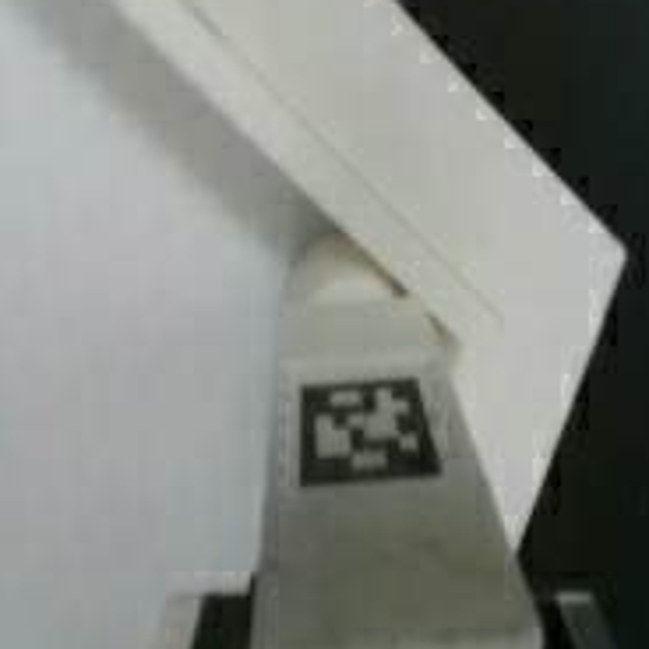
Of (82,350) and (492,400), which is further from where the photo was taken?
(82,350)

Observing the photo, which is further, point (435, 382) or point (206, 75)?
point (206, 75)

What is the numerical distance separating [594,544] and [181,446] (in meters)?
0.12

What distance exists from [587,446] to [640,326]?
0.078ft

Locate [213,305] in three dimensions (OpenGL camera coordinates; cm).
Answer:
(-2.9, 0.3, -14.7)

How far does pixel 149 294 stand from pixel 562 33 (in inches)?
4.45

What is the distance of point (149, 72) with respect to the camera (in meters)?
0.14

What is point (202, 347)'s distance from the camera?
14.9 centimetres

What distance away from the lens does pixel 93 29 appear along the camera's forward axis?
136 millimetres

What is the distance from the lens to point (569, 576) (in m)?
0.17

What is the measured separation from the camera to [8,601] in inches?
6.22

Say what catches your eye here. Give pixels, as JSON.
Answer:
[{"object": "leg", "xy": [372, 428]}]

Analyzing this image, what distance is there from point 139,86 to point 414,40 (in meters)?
0.07

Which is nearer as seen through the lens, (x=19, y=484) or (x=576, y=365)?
(x=576, y=365)

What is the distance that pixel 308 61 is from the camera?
0.371ft

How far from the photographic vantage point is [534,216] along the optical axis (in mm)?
121

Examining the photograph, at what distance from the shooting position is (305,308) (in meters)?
0.11

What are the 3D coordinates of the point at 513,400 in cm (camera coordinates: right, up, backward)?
(4.3, -1.0, -12.7)
